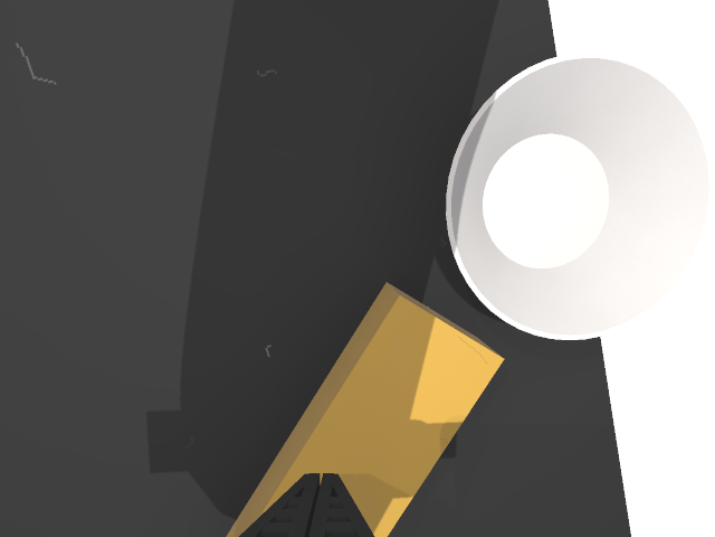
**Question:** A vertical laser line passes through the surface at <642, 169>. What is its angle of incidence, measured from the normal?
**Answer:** 50°

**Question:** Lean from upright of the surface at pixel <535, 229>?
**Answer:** 90°

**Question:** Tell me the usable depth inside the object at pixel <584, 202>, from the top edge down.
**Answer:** 2.2 centimetres

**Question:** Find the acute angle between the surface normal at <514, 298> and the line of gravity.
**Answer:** 50°

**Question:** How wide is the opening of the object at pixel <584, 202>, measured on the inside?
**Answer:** 8.6 centimetres

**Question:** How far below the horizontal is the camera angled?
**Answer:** 80°

